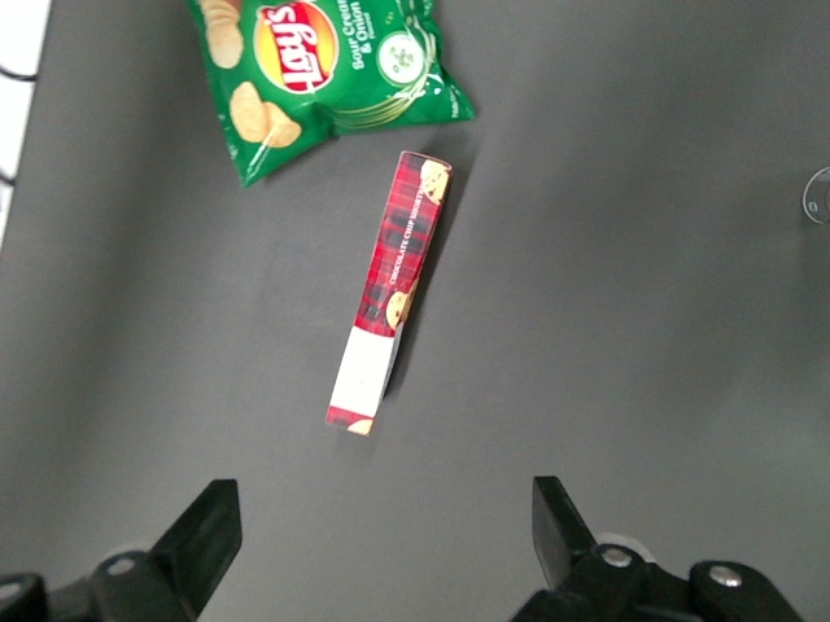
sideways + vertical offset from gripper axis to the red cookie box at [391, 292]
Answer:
0.009 meters to the left; 0.033 meters up
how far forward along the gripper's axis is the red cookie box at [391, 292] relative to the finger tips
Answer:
roughly 0.246 meters
